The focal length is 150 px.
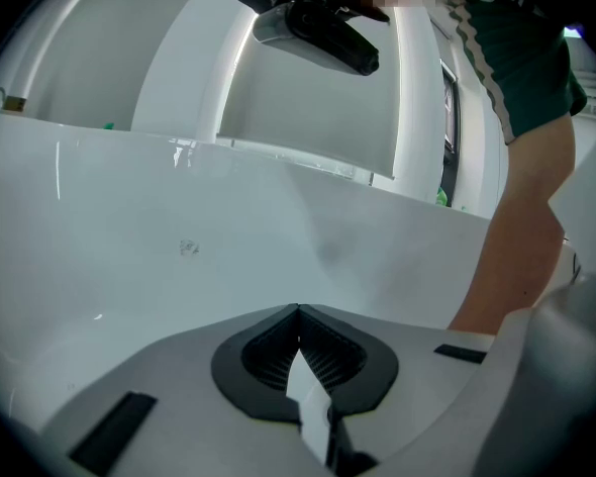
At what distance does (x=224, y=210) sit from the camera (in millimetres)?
250

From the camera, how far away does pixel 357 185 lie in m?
0.268

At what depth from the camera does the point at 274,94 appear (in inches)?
15.32

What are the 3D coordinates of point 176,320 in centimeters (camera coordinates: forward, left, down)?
(27.1, 27.6, 19.1)

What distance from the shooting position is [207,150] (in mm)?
215

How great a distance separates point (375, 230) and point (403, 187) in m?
0.460

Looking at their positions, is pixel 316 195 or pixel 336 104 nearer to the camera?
pixel 316 195

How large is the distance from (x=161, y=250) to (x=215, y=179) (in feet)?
0.570

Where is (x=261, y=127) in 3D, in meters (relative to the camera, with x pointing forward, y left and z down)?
(0.416, 0.119, -0.356)

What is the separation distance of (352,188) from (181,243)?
33.4 centimetres

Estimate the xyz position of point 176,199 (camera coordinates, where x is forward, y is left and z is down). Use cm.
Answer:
(22.2, 21.5, -6.7)

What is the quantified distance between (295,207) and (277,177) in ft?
0.203

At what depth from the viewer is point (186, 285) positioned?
26.5cm

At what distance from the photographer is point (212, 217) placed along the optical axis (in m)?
0.248

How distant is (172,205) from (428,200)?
31.01 inches

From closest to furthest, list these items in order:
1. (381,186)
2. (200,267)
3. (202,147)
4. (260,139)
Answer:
1. (202,147)
2. (200,267)
3. (260,139)
4. (381,186)

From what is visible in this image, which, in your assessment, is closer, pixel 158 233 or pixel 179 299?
pixel 158 233

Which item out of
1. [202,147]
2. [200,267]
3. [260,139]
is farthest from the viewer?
[260,139]

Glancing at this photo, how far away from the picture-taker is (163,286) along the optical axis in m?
0.250

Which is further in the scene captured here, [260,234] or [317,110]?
[317,110]

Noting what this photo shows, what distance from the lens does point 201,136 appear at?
298 mm

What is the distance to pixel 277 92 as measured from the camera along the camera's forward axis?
0.389m

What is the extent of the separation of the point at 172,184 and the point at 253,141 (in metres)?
0.309
